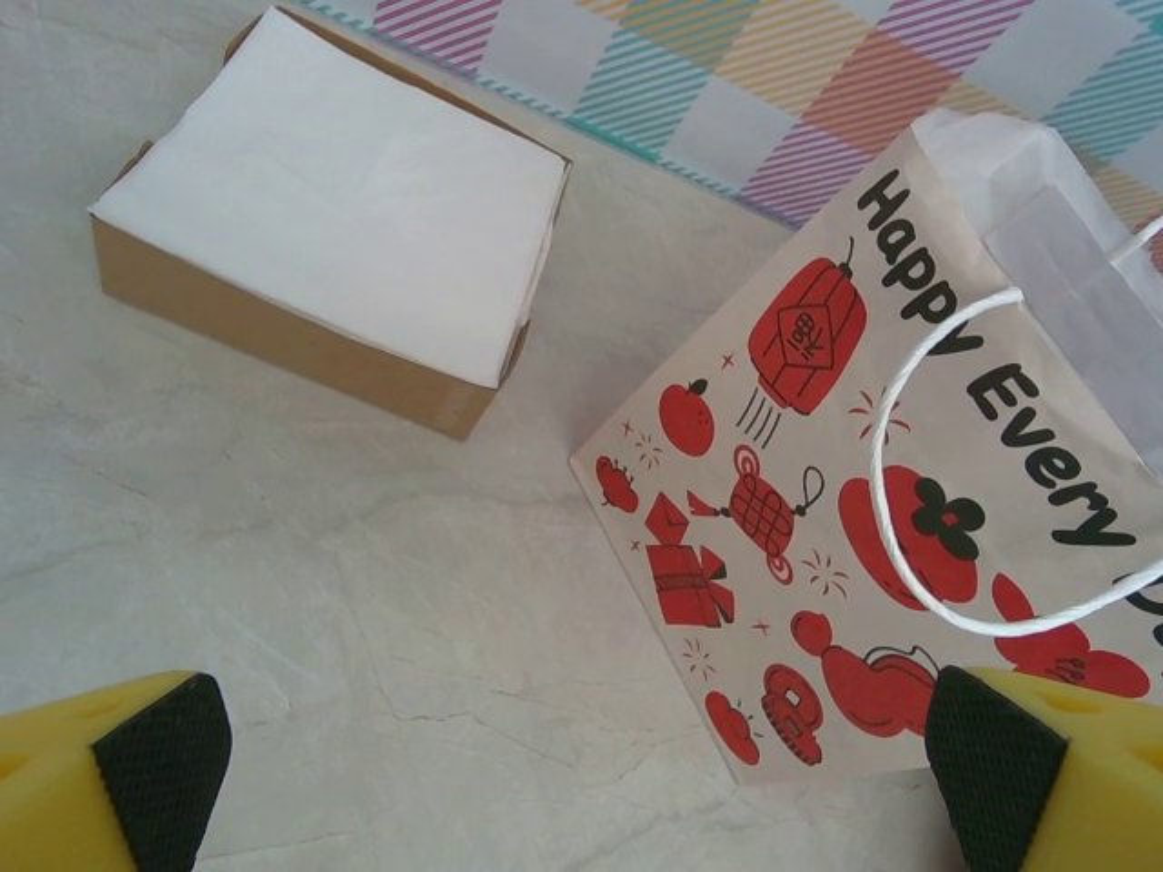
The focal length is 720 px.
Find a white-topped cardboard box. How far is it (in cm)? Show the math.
Pixel: (337, 218)
Endpoints: (167, 136), (534, 290)
Apparent span = √((534 - 167)² + (290 - 136)²) = 398 px
Actual span ≈ 20.4 cm
Depth = focal length × actual span / apparent span = 720 × 20.4 / 398 = 36.9 cm
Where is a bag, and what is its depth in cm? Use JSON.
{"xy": [1020, 498], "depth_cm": 22.2}
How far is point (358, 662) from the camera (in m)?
0.337
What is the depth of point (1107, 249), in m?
0.284
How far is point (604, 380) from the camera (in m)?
0.483
